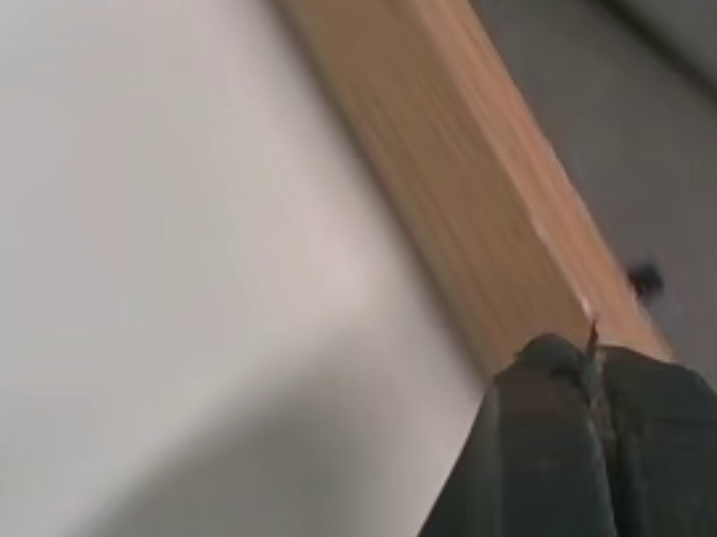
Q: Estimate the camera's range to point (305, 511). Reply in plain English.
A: As far as I can tell, point (305, 511) is 114 mm from the camera.
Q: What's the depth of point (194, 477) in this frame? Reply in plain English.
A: Point (194, 477) has a depth from the camera of 109 mm.
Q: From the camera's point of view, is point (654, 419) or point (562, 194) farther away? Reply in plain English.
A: In this photo, of point (562, 194) and point (654, 419), the more distant one is point (562, 194).
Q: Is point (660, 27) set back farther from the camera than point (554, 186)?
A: Yes
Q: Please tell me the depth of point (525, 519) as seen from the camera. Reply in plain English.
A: From where the picture was taken, point (525, 519) is about 66 mm away.
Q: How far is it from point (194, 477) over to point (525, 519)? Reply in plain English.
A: Going straight from point (194, 477) to point (525, 519) covers 51 mm.
